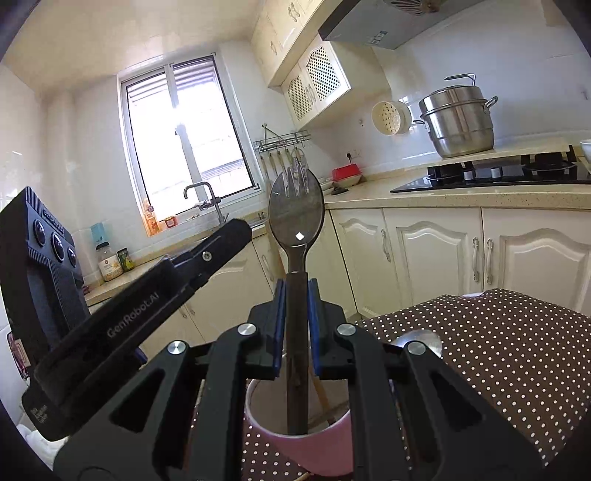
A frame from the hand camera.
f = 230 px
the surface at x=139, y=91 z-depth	129 cm.
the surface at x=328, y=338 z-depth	7 cm.
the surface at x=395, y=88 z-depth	105 cm.
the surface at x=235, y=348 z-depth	6 cm.
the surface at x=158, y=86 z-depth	135 cm.
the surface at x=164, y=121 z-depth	141 cm.
